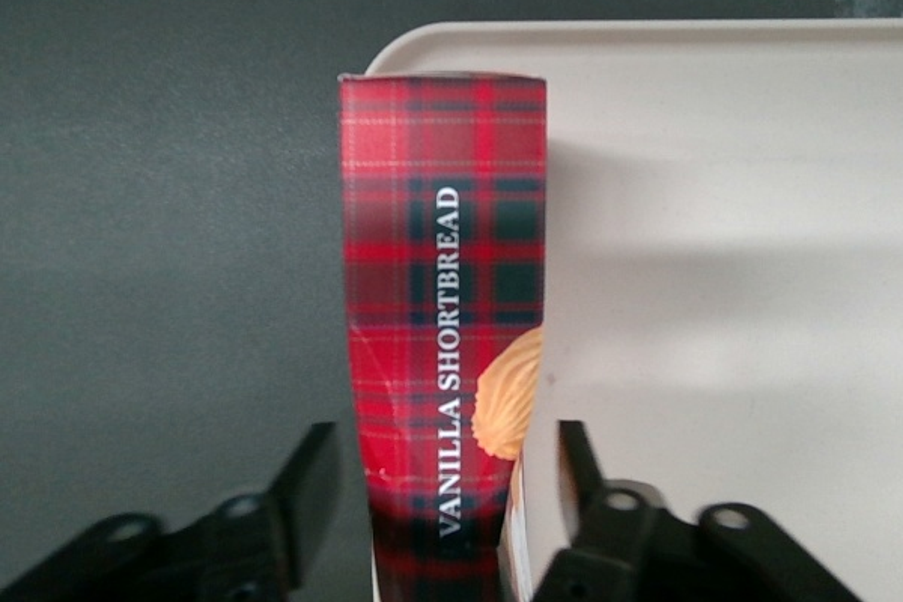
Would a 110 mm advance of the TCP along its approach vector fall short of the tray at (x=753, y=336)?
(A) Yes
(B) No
(B) No
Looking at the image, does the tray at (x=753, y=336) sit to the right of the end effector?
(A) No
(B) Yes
(B) Yes
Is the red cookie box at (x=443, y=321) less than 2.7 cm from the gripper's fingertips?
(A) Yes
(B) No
(B) No
